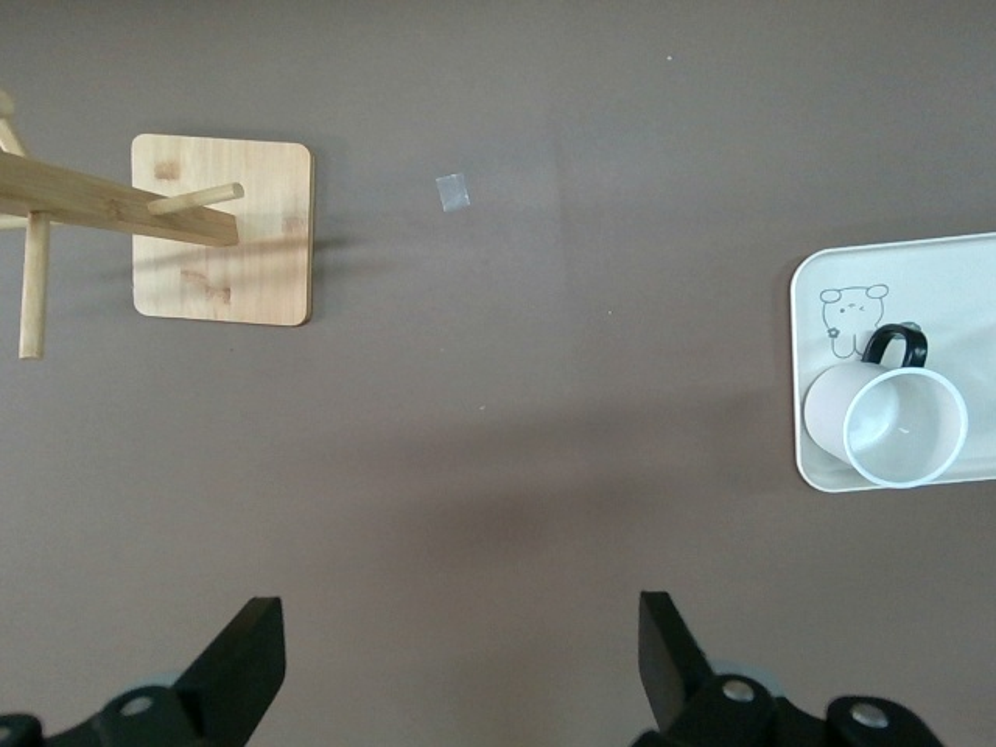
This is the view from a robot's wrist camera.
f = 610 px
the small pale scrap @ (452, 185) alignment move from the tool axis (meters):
0.035 left; 0.200 up
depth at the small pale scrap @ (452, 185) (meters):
0.530
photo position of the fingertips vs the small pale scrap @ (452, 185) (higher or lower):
lower
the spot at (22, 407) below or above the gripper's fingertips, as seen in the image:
above
